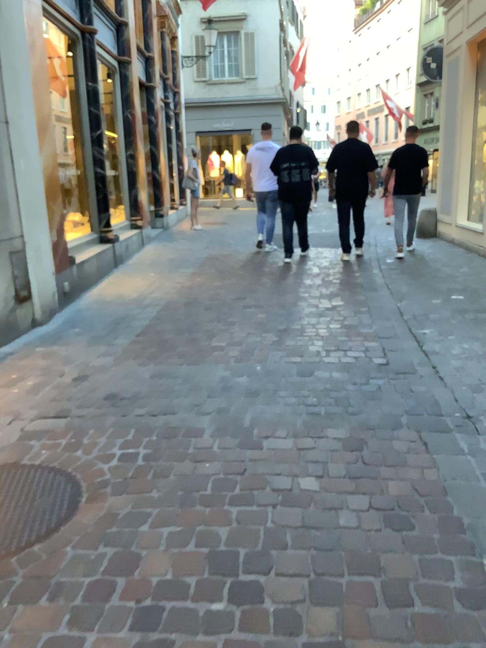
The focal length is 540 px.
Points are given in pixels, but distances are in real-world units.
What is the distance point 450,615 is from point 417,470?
2.48 ft

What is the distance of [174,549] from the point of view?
5.95 ft

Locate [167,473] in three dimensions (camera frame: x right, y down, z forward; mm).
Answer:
(-316, 660, 2295)

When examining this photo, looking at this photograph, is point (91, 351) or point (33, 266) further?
point (33, 266)

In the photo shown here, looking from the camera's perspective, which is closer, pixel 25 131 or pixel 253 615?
pixel 253 615

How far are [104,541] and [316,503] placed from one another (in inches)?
30.5

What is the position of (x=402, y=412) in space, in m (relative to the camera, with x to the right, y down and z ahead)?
(0.82, 0.49, 2.78)

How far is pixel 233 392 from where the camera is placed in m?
3.12

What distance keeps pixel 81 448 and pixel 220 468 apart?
2.37 feet

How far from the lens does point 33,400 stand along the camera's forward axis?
10.4ft

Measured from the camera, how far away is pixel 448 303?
15.6 feet

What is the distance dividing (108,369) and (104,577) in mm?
1985

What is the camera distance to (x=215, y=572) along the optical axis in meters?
1.70

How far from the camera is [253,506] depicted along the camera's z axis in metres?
2.03

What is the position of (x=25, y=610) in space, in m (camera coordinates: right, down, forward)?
(-0.64, 0.86, 1.60)

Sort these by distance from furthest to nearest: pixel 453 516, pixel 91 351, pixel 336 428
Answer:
1. pixel 91 351
2. pixel 336 428
3. pixel 453 516

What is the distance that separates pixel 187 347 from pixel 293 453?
171 cm

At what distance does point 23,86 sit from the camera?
4273 mm

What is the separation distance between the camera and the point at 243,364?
3.56 m

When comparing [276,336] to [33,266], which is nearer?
[276,336]

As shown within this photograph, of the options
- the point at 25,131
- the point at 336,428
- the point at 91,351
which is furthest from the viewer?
the point at 25,131

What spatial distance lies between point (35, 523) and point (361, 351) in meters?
2.37

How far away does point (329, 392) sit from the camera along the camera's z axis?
3072mm
